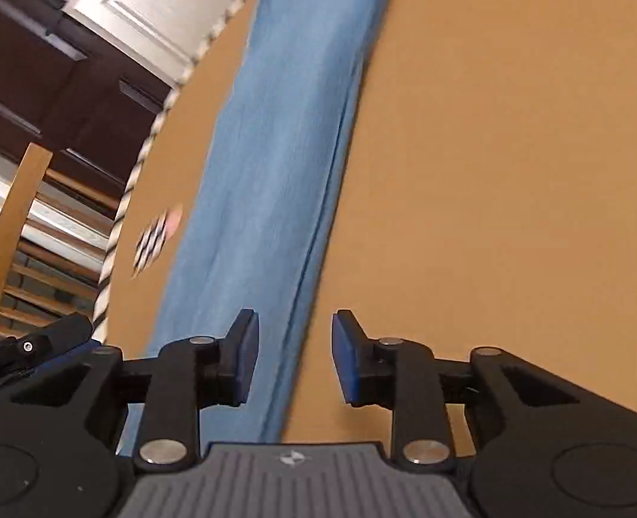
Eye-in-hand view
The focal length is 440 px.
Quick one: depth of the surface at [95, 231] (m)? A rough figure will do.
2.00

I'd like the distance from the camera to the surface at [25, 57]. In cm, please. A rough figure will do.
151

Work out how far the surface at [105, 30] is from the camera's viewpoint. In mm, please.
1121

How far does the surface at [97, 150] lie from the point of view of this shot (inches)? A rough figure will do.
76

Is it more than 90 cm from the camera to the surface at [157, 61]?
yes

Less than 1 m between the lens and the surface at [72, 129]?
no

